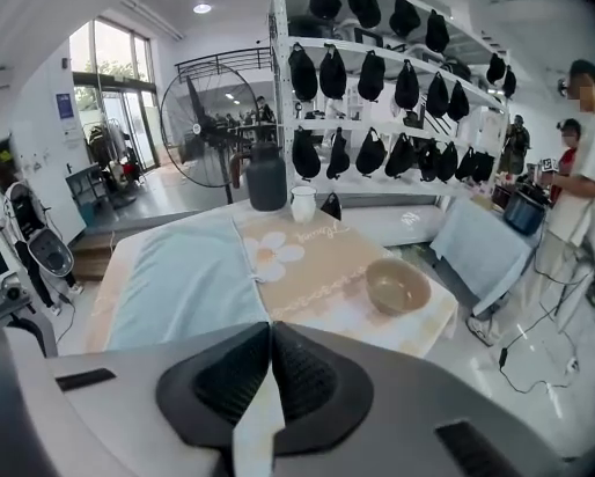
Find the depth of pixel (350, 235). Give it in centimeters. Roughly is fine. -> 47 cm
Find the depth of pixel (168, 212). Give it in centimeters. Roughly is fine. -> 168 cm
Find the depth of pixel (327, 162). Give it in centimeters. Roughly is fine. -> 96 cm
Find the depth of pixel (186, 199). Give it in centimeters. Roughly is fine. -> 194 cm
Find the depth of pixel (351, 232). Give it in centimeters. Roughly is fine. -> 49 cm
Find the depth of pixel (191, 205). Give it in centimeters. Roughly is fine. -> 178 cm
